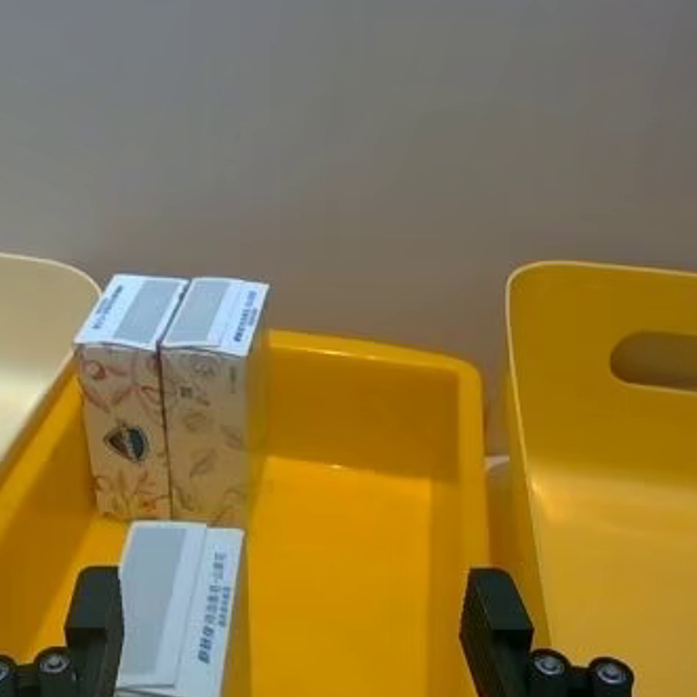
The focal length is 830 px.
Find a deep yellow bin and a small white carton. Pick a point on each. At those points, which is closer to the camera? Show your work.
Deep yellow bin: pixel (369, 531), depth ≈ 39.4 cm
Small white carton: pixel (121, 333), depth ≈ 33.6 cm
Compare the depths: 33.6 < 39.4
Closer: small white carton
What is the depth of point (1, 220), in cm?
43.4
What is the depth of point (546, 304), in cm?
37.9
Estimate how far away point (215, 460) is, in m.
0.36
